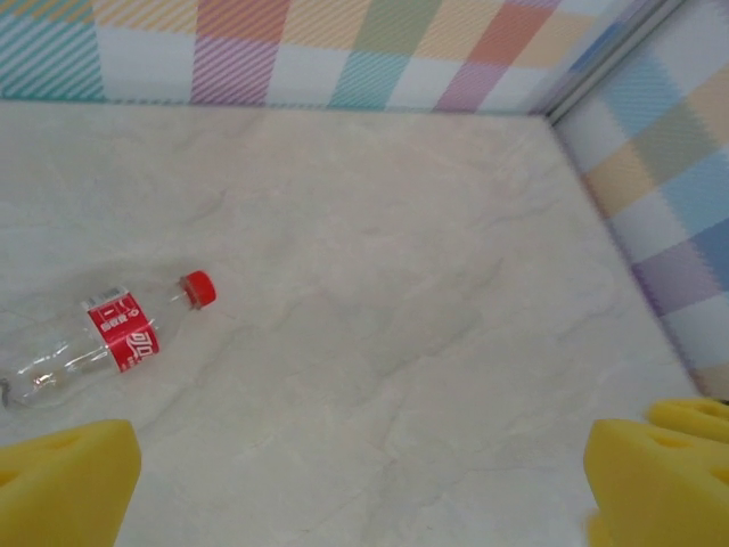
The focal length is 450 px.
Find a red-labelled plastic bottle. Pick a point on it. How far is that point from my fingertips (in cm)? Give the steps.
Where the fingertips would meet: at (361, 444), depth ≈ 9.3 cm
Red-labelled plastic bottle: at (51, 358), depth ≈ 30.7 cm
Ahead = object depth − fingertip depth = 30.7 − 9.3 = 21.4 cm
Right of the fingertips ≈ -21.3 cm
Down from the fingertips ≈ 2.3 cm
Total distance = √(ahead² + right² + down²) = √(21.4² + (-21.3)² + 2.3²) = 30.3 cm
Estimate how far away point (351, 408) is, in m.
0.419
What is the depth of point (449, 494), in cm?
41.9
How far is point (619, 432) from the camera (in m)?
0.083
